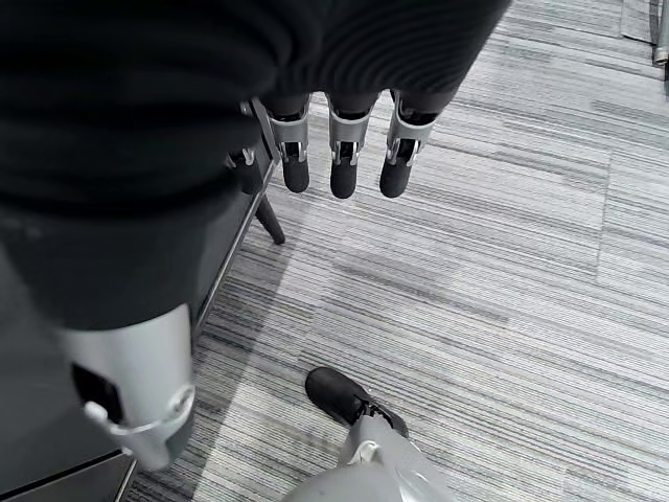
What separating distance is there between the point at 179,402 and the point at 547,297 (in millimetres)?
640

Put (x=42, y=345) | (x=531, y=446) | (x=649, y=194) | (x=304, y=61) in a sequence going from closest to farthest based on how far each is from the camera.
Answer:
(x=304, y=61), (x=42, y=345), (x=531, y=446), (x=649, y=194)

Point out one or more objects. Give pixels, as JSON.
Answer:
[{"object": "grey striped floor", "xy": [501, 230]}]

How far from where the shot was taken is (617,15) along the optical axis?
2.428 feet

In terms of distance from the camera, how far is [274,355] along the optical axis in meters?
0.580

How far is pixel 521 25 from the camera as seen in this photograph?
75.8 cm

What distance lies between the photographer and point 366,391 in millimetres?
545

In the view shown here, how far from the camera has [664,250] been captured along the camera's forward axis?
57.0 centimetres

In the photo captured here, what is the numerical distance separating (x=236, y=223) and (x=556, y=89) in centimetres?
74.1

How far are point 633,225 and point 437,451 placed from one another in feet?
1.739

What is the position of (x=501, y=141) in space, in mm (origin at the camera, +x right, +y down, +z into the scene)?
(369, -251, 665)

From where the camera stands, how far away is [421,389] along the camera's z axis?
1.766 ft

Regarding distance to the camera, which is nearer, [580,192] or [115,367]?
[115,367]

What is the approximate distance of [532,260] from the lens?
58.4 centimetres

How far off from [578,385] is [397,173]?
566 mm

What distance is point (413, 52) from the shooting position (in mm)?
69

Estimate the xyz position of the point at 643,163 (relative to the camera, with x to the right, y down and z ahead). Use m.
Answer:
(0.620, -0.195, 0.621)

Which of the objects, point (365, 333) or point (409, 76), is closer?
point (409, 76)
